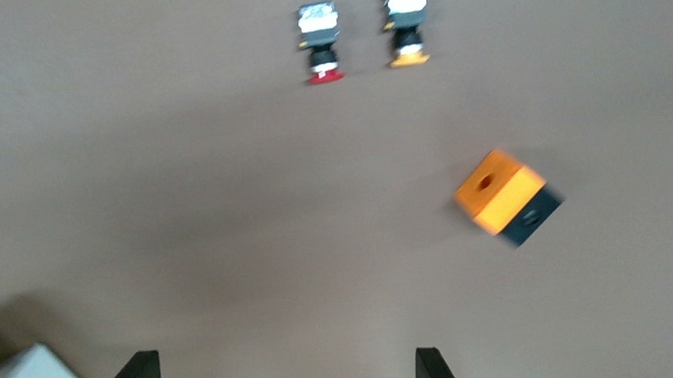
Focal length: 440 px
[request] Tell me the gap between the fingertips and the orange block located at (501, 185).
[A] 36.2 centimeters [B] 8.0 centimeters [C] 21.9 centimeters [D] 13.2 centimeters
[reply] A
